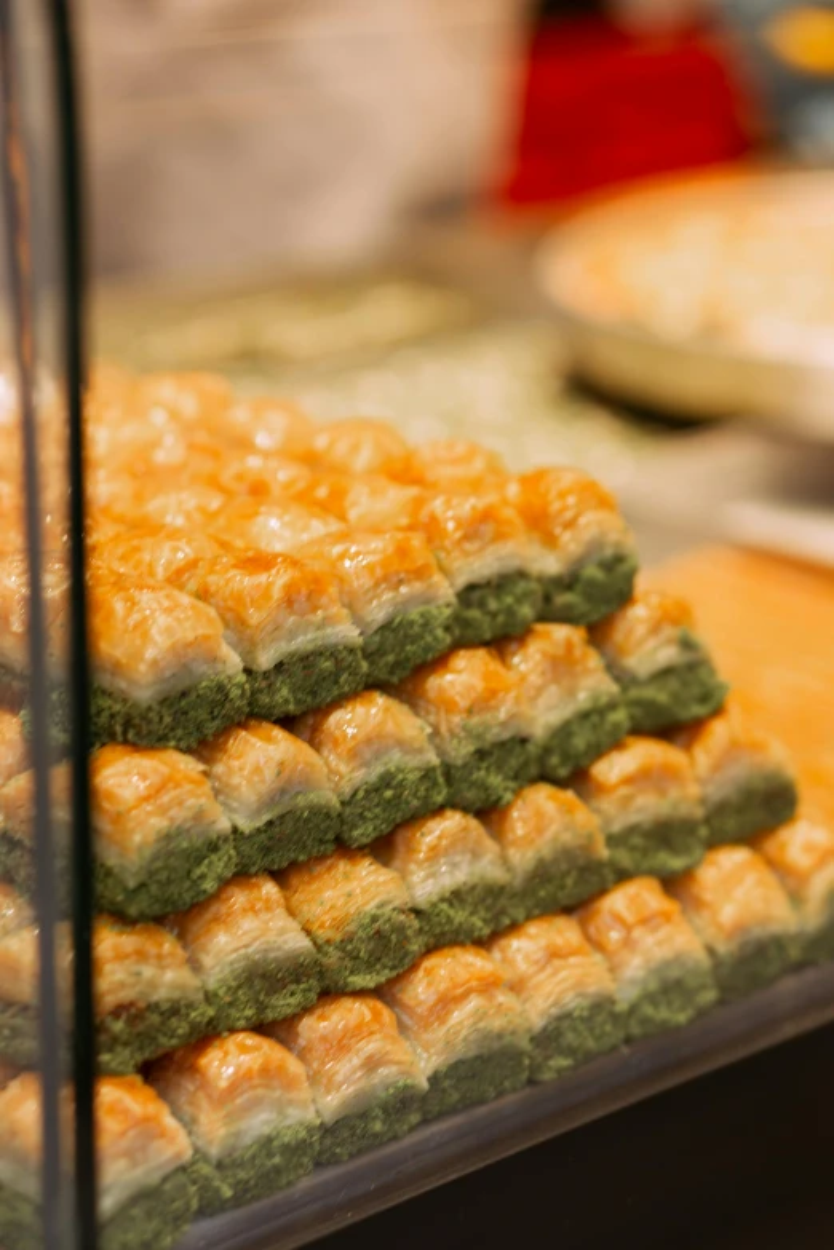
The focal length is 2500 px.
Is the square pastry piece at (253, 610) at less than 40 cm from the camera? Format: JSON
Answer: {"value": false}
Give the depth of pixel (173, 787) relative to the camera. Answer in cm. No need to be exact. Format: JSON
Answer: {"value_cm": 50}
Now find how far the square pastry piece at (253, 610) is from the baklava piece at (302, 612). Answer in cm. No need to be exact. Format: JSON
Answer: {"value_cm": 1}
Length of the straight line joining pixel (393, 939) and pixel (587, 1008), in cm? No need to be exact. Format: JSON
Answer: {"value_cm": 5}
